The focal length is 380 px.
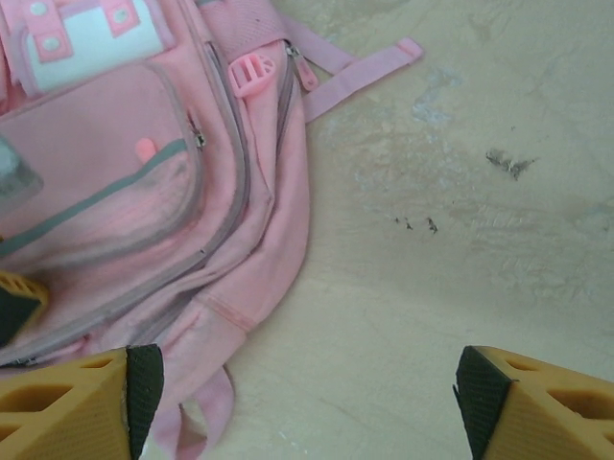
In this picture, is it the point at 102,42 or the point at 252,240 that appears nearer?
the point at 252,240

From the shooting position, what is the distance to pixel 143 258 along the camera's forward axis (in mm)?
230

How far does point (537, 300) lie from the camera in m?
0.24

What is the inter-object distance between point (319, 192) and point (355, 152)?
44mm

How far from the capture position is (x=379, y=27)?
35.0 centimetres

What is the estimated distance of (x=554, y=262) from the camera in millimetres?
248

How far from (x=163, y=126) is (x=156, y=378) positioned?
0.19 m

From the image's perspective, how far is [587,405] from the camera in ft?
0.23

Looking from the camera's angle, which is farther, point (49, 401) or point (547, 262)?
point (547, 262)

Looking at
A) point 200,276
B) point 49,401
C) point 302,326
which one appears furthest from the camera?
point 302,326

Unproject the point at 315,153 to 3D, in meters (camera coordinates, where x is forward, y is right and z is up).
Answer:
(0.314, 0.009, 0.061)

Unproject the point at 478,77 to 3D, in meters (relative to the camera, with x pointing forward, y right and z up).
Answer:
(0.310, 0.144, 0.125)

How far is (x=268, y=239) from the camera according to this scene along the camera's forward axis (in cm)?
24.8

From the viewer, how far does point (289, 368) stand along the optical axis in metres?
0.26

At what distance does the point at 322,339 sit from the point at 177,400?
0.327 feet

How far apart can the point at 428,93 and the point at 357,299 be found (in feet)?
0.60

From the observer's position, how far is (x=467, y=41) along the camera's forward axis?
12.80 inches
